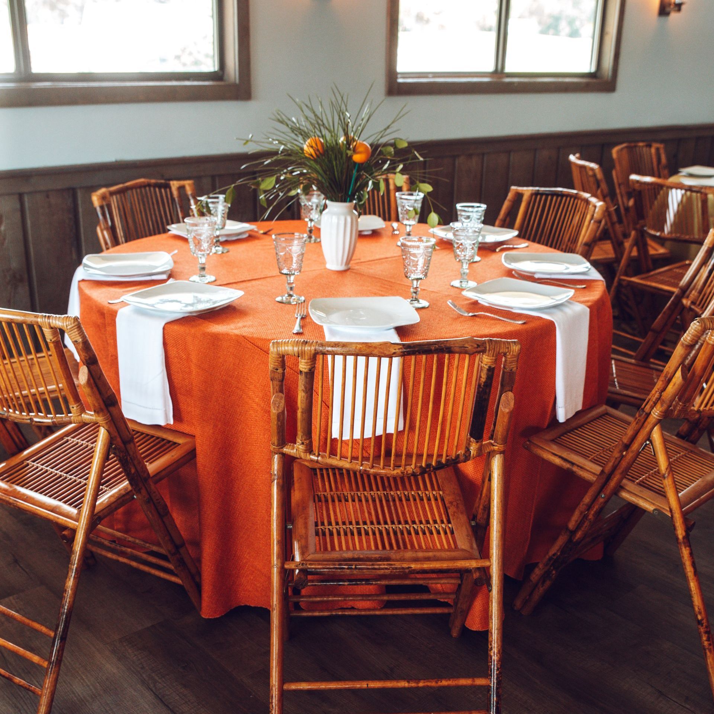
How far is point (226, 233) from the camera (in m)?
2.637
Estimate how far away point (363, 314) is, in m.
1.806
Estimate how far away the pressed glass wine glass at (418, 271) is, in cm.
191.1
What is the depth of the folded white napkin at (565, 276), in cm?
219.7
